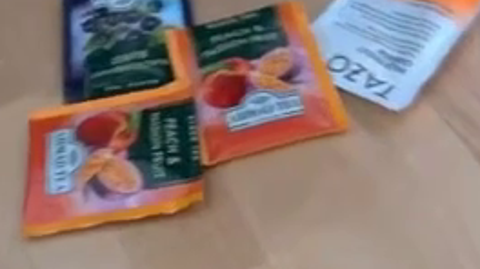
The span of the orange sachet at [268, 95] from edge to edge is 5.7 cm.
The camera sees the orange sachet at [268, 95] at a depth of 25.3 cm.
